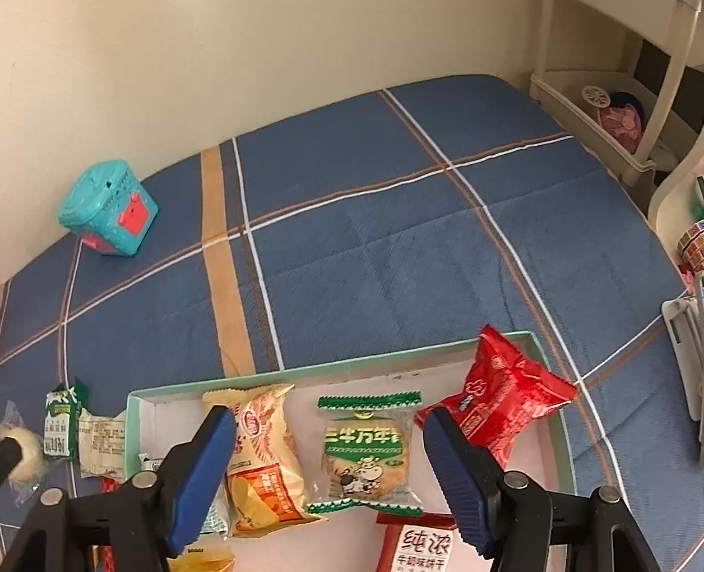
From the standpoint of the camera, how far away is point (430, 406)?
0.194 meters

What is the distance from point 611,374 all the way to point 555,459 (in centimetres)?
8.2

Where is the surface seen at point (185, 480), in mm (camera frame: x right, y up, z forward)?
(-37, -44, 62)

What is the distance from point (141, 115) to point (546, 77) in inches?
21.13

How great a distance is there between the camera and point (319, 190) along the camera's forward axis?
30.7cm

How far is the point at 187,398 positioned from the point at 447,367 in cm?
18.1

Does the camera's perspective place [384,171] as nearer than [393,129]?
Yes

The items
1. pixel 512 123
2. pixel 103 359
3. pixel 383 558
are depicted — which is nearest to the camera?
pixel 383 558

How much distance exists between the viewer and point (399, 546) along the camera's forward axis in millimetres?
143

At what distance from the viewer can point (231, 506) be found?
0.166m

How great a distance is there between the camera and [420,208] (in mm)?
281

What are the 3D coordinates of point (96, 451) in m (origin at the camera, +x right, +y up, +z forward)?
(-0.200, -0.126, 0.192)

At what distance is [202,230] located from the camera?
0.303 meters

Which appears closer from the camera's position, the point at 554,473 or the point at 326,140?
the point at 554,473

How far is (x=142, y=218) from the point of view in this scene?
311 mm

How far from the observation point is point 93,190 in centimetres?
25.3

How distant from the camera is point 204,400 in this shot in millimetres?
201

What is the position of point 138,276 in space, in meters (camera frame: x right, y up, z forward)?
(-0.208, 0.014, 0.291)

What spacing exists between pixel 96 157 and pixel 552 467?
1.742 ft

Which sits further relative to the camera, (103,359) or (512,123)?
(512,123)

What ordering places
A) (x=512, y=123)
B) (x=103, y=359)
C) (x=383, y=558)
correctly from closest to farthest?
1. (x=383, y=558)
2. (x=103, y=359)
3. (x=512, y=123)

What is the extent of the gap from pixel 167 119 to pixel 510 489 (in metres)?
0.433

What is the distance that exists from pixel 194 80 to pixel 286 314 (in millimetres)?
286
